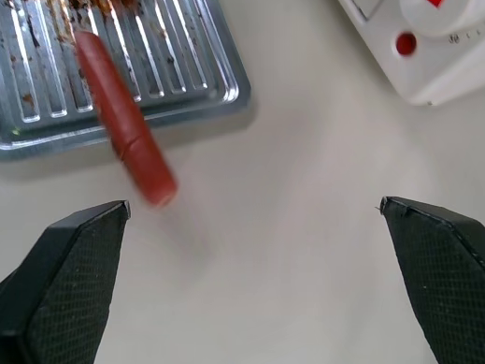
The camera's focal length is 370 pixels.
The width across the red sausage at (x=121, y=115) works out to 0.016 metres.
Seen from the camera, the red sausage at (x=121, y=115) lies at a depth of 0.162 metres.
